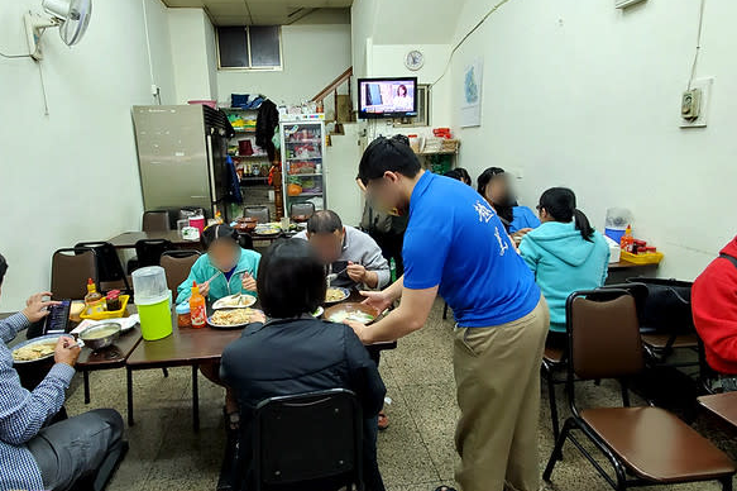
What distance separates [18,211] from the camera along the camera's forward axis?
2.38 metres

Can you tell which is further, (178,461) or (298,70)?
(298,70)

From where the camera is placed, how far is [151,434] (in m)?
2.25

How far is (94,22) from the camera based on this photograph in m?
3.41

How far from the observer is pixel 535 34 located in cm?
369

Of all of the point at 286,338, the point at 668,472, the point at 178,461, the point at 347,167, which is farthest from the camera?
the point at 347,167

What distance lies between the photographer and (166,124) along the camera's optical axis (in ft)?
14.6

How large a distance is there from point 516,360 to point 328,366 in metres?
0.71

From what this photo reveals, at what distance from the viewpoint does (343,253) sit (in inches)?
96.4

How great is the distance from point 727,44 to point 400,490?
2863mm

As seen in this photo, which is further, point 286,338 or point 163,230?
point 163,230

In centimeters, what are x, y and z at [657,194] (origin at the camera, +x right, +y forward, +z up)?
(184, 277, 35)

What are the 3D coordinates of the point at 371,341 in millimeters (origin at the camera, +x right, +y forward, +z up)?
(-5, 1541, -359)

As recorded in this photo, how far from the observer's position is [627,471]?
1.58 metres

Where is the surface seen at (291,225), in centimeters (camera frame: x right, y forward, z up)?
(-93, 445, 24)

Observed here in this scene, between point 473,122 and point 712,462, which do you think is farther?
point 473,122

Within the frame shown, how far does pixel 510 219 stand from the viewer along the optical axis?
12.8ft

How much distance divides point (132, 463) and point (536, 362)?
2.09 m

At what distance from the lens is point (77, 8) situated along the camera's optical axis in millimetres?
2506

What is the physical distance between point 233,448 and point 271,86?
6.57 m

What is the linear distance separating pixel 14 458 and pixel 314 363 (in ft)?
3.51

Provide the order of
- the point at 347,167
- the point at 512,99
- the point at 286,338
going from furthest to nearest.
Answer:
the point at 347,167 > the point at 512,99 > the point at 286,338

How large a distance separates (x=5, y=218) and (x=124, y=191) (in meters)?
1.94
